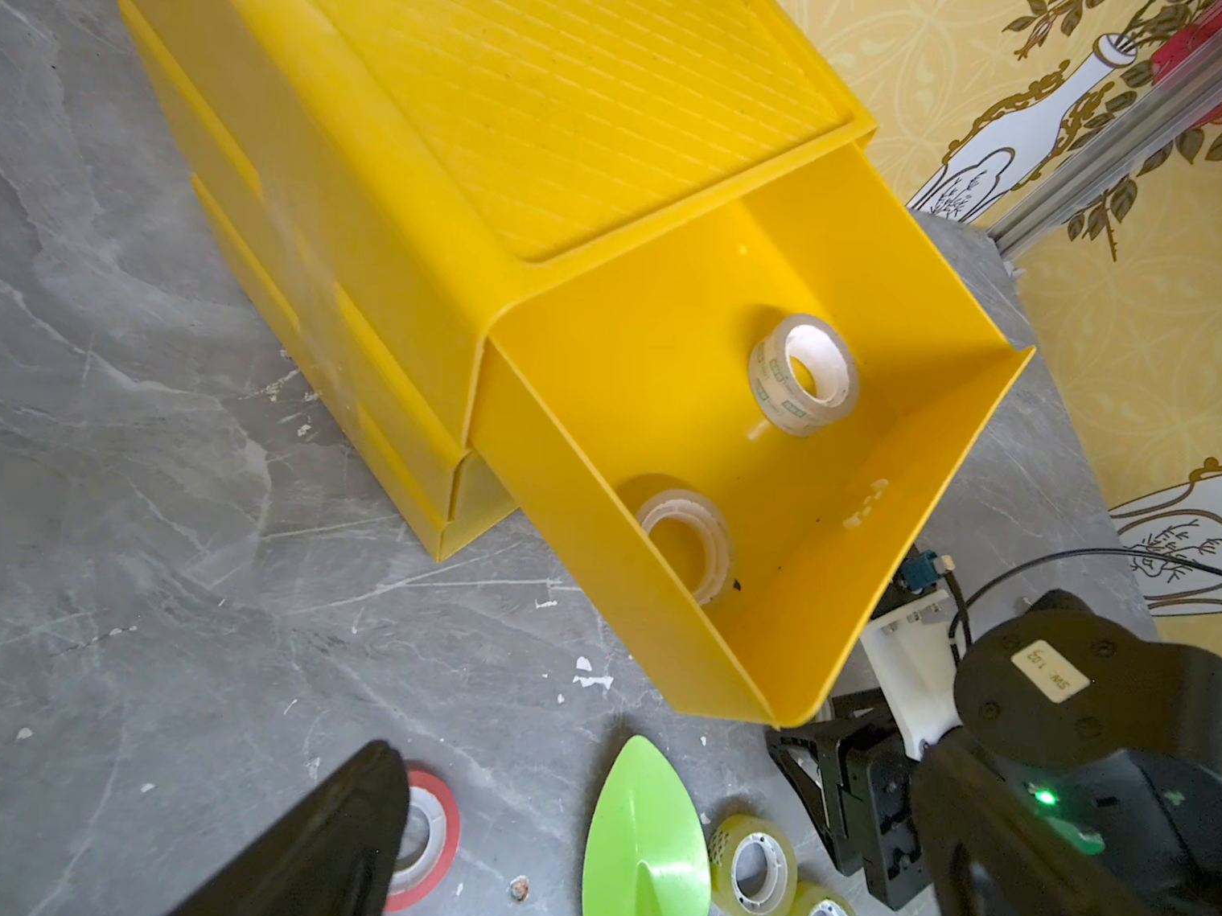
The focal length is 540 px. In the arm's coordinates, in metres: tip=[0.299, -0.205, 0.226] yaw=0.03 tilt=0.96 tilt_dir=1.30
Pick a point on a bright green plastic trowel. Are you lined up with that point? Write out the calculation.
Bright green plastic trowel: at (645, 852)
Where the gripper would land if lowered straight down: (488, 746)
Offset right in the image ≈ 0.088 m
Offset up in the image ≈ -0.051 m
Image right, in the arm's axes = (cos(yaw), sin(yaw)) = (cos(0.03), sin(0.03)) = (1.000, 0.030)
Image up, in the arm's axes = (-sin(yaw), cos(yaw)) = (-0.030, 1.000)
Move = offset right * image right + offset up * image up = 0.088 * (1.000, 0.030) + (-0.051) * (-0.030, 1.000) = (0.090, -0.048) m
Goal = tip + move = (0.299, -0.205) + (0.090, -0.048) = (0.389, -0.253) m
Distance to move = sqrt(0.090^2 + (-0.048)^2) = 0.102 m
Lined up (within 0.02 m)? 0.102 >= 0.02, so no
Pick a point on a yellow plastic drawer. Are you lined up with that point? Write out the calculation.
Yellow plastic drawer: at (619, 410)
Where the gripper would land if lowered straight down: (488, 746)
Offset right in the image ≈ 0.016 m
Offset up in the image ≈ 0.109 m
Image right, in the arm's axes = (cos(yaw), sin(yaw)) = (cos(0.03), sin(0.03)) = (1.000, 0.030)
Image up, in the arm's axes = (-sin(yaw), cos(yaw)) = (-0.030, 1.000)
Move = offset right * image right + offset up * image up = 0.016 * (1.000, 0.030) + 0.109 * (-0.030, 1.000) = (0.013, 0.109) m
Goal = tip + move = (0.299, -0.205) + (0.013, 0.109) = (0.312, -0.096) m
Distance to move = sqrt(0.013^2 + 0.109^2) = 0.110 m
Lined up (within 0.02 m)? 0.110 >= 0.02, so no
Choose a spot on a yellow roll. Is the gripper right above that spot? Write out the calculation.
Yellow roll: at (753, 902)
Where the gripper would land if lowered straight down: (488, 746)
Offset right in the image ≈ 0.147 m
Offset up in the image ≈ -0.074 m
Image right, in the arm's axes = (cos(yaw), sin(yaw)) = (cos(0.03), sin(0.03)) = (1.000, 0.030)
Image up, in the arm's axes = (-sin(yaw), cos(yaw)) = (-0.030, 1.000)
Move = offset right * image right + offset up * image up = 0.147 * (1.000, 0.030) + (-0.074) * (-0.030, 1.000) = (0.149, -0.070) m
Goal = tip + move = (0.299, -0.205) + (0.149, -0.070) = (0.448, -0.275) m
Distance to move = sqrt(0.149^2 + (-0.070)^2) = 0.165 m
Lined up (within 0.02 m)? 0.165 >= 0.02, so no
